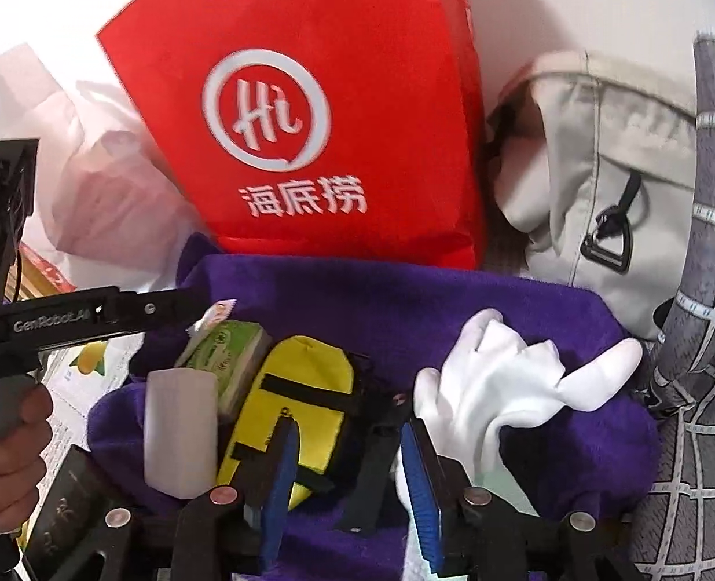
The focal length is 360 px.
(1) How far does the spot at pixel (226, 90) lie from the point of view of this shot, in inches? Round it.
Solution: Close to 7 in.
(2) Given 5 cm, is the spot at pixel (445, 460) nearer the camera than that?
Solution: No
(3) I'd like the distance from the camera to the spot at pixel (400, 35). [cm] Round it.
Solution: Maybe 14 cm.
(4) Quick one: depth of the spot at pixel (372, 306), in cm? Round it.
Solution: Depth: 26 cm.
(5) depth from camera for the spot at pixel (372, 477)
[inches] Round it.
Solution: Its depth is about 7 in.
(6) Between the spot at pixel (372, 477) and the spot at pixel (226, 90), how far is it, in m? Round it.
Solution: That's roughly 0.24 m.
